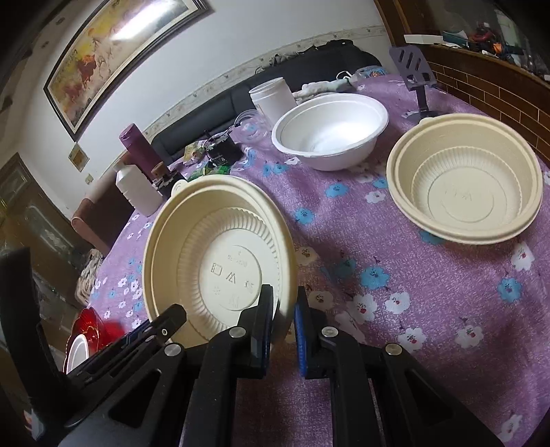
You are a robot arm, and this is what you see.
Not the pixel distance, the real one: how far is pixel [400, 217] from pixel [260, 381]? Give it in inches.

7.2 inches.

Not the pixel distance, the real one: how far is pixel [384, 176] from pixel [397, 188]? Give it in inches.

2.9 inches.

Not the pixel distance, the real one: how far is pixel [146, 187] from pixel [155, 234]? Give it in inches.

14.2 inches.

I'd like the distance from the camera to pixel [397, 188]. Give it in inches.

5.9 inches.

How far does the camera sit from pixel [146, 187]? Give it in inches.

17.0 inches.

